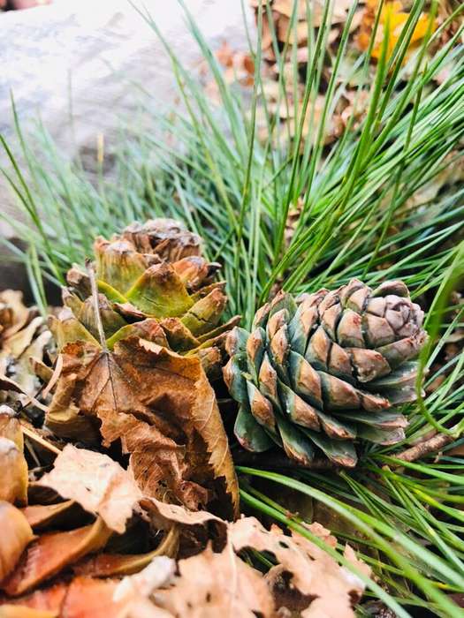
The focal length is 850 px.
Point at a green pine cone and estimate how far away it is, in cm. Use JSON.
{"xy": [326, 371], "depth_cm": 38.4}
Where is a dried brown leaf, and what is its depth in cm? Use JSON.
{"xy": [95, 485], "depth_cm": 34.8}
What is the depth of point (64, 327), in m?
0.415
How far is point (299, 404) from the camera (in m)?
0.382
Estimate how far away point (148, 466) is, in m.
0.384
